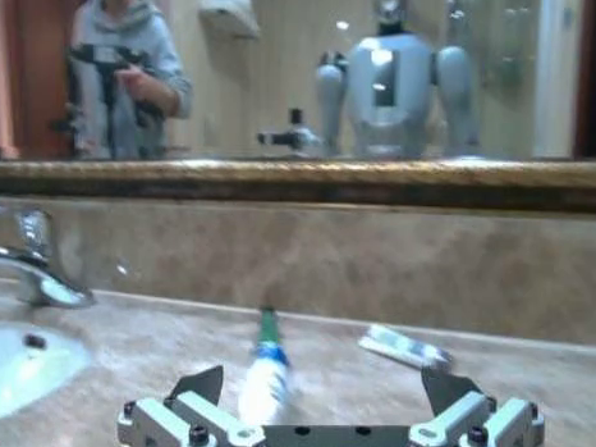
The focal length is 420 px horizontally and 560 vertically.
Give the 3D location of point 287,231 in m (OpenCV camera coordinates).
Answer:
(-0.017, 0.009, 0.634)

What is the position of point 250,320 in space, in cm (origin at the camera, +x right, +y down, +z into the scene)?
(-7.1, 10.8, 61.3)

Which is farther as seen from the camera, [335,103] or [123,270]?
[335,103]

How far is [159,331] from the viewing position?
1.905ft

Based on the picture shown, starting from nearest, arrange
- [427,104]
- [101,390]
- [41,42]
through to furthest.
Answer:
[101,390]
[427,104]
[41,42]

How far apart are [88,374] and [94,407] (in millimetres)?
73

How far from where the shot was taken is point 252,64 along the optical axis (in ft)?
10.52

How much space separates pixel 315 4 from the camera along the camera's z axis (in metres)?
3.07

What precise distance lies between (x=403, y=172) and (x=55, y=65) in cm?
237.1

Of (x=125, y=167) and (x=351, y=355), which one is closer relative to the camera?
(x=351, y=355)

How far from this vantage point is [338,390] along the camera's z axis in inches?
16.96

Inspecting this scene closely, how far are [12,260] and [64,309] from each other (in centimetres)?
9.3

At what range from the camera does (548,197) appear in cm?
52.2

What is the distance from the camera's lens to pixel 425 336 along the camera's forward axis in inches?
22.07

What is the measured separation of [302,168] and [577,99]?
1.37 metres

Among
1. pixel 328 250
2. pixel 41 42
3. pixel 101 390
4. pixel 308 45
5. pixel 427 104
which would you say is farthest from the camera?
pixel 308 45

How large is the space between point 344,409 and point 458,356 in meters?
0.18

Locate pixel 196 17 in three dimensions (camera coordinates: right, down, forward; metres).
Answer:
(-0.608, -0.919, 2.530)

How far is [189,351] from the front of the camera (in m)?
0.52

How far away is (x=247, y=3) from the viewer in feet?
8.84

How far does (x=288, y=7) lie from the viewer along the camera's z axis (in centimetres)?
312.6

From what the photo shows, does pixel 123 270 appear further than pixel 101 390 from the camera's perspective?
Yes

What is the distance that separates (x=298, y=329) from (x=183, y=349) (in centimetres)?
15.7
